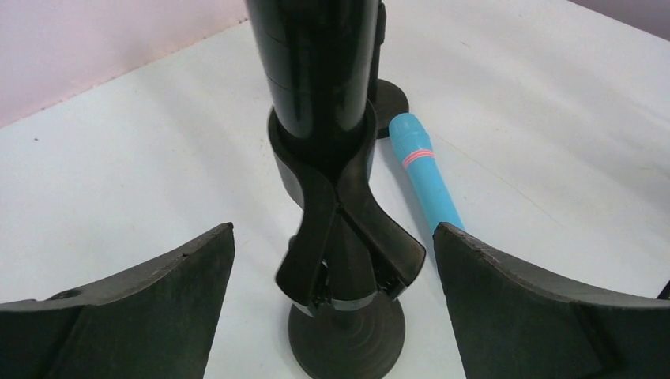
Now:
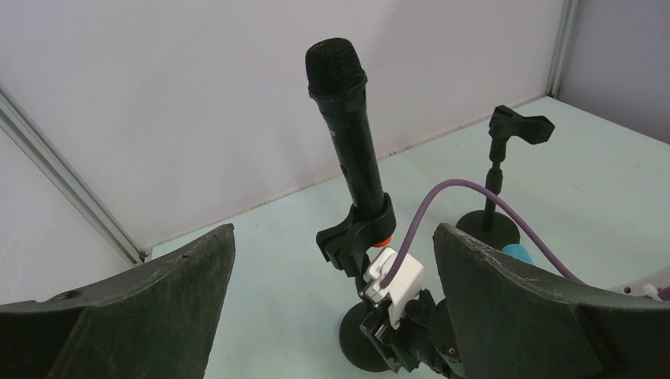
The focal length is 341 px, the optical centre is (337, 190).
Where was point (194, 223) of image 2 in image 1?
out of view
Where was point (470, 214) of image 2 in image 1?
hidden
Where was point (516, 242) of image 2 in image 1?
[405, 110]
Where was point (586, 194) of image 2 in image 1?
[475, 50]
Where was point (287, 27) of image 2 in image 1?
out of view
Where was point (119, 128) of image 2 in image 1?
out of view
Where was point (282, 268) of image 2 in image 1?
[83, 195]
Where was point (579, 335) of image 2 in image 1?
on the gripper
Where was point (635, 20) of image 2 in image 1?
out of view
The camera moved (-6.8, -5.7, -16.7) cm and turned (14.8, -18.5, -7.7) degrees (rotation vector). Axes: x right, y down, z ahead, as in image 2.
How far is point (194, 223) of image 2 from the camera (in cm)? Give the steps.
Match in image 1: out of view, so can't triangulate
Depth by eye ≈ 79.5 cm
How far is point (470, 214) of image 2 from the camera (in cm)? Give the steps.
Match in image 1: hidden, so can't triangulate
Depth by eye ≈ 64.3 cm
